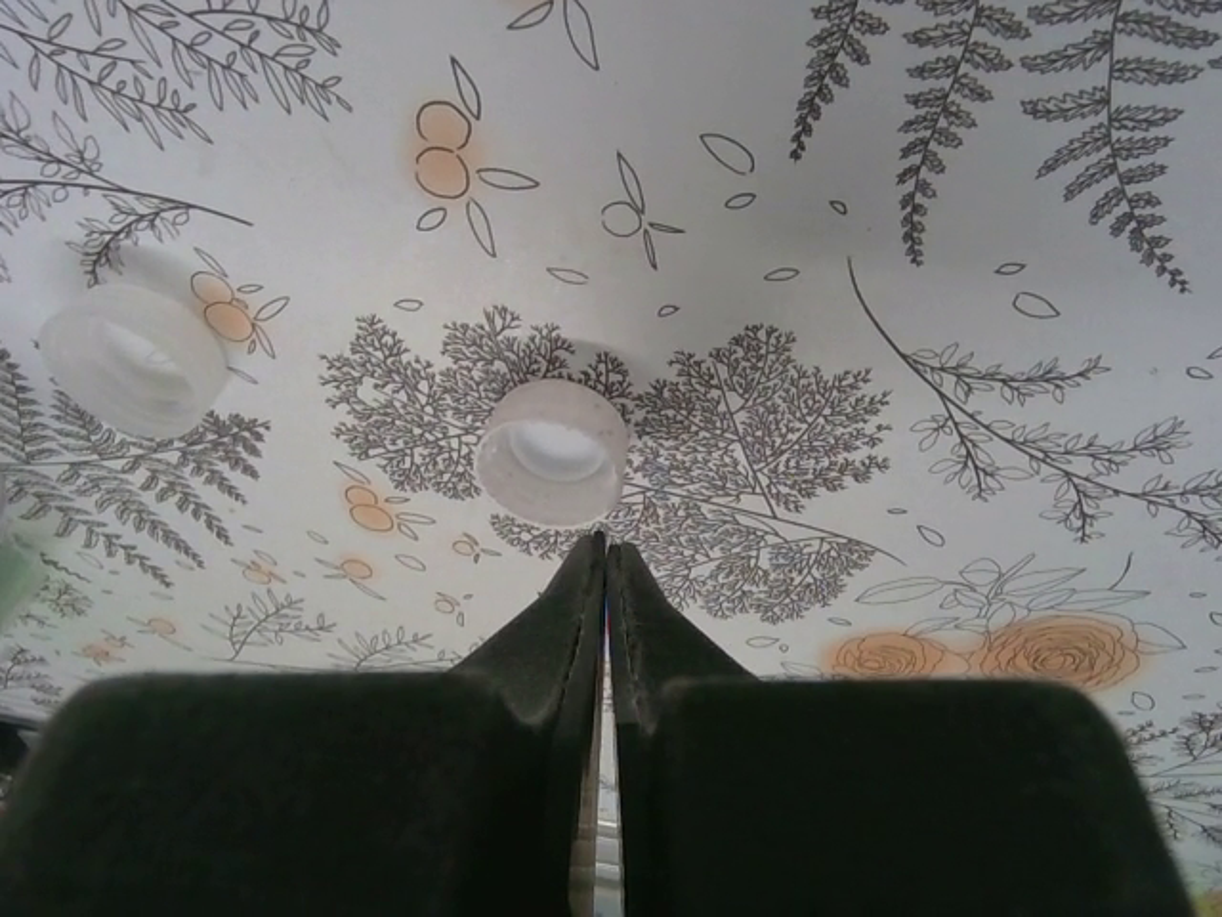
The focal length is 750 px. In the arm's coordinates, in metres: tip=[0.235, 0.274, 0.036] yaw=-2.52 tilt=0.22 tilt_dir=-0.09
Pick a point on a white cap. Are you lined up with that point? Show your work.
White cap: at (554, 447)
Spot straight below the gripper: (618, 498)
Gap right in the picture ≈ -0.015 m
Gap up in the picture ≈ 0.007 m
Picture right, in the arm's axes = (cos(yaw), sin(yaw)) = (cos(-2.52), sin(-2.52)) = (-0.813, -0.582)
Picture up, in the arm's axes = (-sin(yaw), cos(yaw)) = (0.582, -0.813)
Move = gap right × picture right + gap up × picture up = -0.015 × (-0.813, -0.582) + 0.007 × (0.582, -0.813) = (0.016, 0.003) m
New position = tip + move = (0.235, 0.274) + (0.016, 0.003) = (0.251, 0.277) m
Distance to move = √(0.016² + 0.003²) = 0.016 m
Lined up (within 0.02 m)? 0.016 < 0.02, so yes
